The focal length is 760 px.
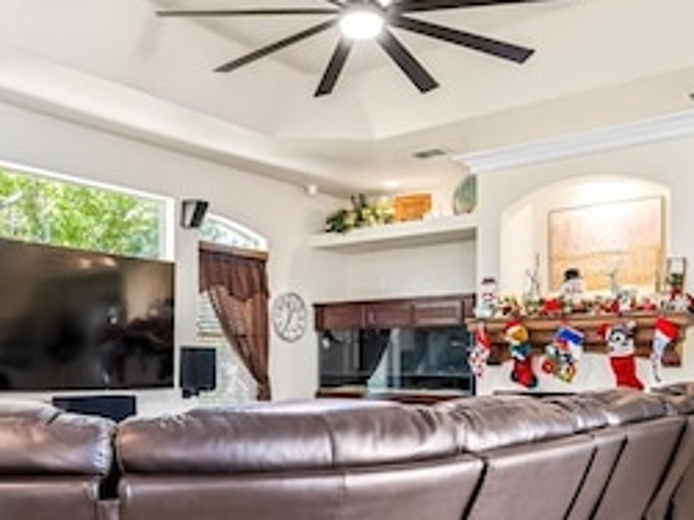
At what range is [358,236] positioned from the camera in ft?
26.3

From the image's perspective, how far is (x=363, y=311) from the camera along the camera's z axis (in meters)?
7.91

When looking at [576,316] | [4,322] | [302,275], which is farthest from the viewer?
[302,275]

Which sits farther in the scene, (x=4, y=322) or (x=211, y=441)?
(x=4, y=322)

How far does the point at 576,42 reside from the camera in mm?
5700

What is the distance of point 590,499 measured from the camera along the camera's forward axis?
2593mm

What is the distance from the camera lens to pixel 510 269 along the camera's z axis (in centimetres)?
684

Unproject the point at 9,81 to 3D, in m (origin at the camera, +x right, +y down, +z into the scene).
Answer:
(-2.31, -1.17, 5.35)

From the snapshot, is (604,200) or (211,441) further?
(604,200)

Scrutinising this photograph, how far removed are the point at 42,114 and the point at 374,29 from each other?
310cm

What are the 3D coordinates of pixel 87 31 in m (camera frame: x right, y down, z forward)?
(-1.73, -1.47, 5.28)

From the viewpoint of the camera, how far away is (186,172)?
6.97 metres

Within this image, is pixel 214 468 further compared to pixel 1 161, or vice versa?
pixel 1 161

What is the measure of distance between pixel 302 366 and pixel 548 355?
2791 millimetres

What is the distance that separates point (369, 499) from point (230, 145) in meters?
5.55

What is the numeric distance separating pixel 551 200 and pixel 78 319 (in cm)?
408

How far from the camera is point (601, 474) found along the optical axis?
2554 mm

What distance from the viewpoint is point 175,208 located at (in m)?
6.83

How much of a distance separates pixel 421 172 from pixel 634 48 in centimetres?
283

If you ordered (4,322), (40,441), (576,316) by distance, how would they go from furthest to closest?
(576,316) > (4,322) > (40,441)

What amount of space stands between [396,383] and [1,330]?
4063 mm

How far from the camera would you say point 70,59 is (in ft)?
17.2

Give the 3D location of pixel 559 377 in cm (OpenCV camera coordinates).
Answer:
(174, 99, 620)
